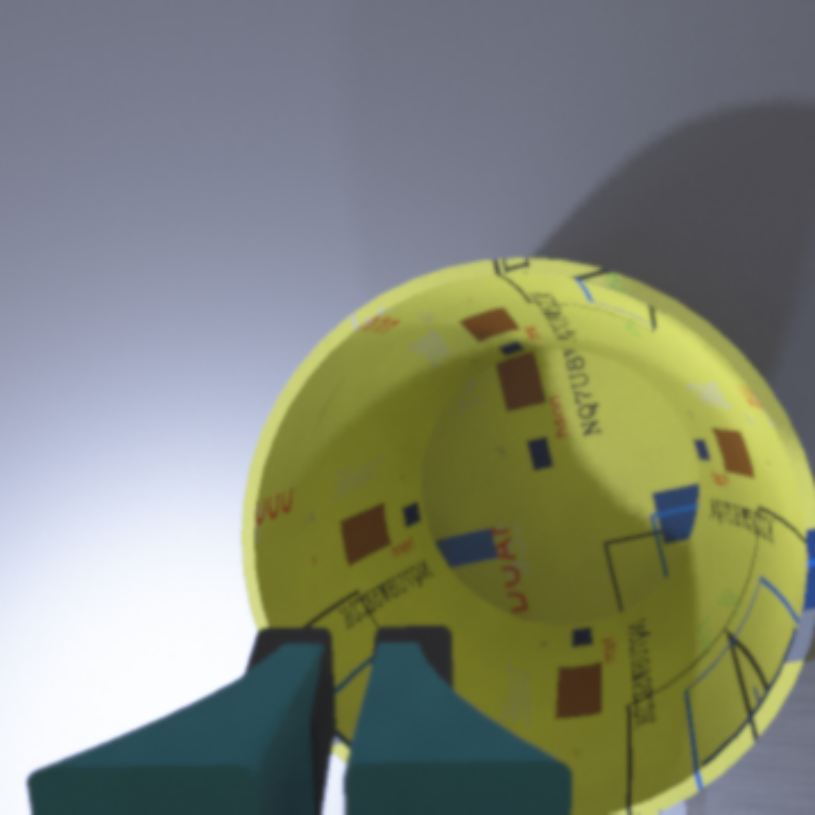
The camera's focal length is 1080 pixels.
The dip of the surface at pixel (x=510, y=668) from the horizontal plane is 76 deg.
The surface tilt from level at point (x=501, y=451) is 0 deg.
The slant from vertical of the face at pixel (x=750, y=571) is 9 deg.
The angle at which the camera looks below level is 77 deg.
